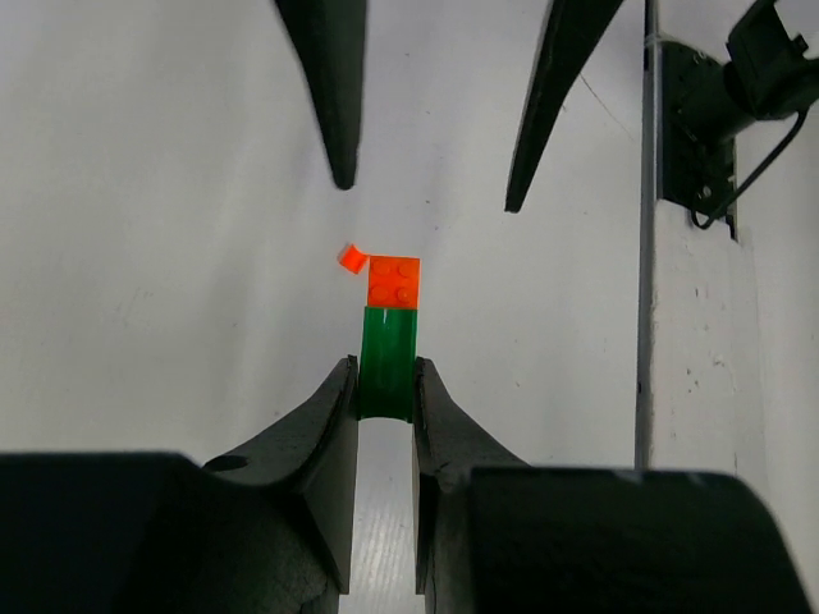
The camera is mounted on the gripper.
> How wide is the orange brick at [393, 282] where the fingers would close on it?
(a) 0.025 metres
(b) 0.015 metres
(b) 0.015 metres
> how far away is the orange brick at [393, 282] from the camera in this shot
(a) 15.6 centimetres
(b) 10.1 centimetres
(a) 15.6 centimetres
